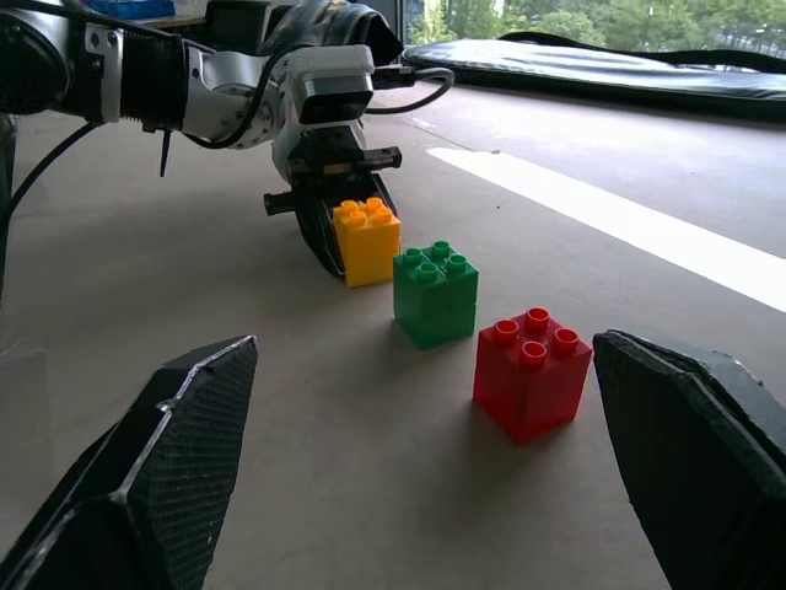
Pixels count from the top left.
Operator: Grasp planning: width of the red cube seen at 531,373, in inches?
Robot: Approx. 2 inches.
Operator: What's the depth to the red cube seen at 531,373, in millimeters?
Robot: Approx. 171 millimeters.
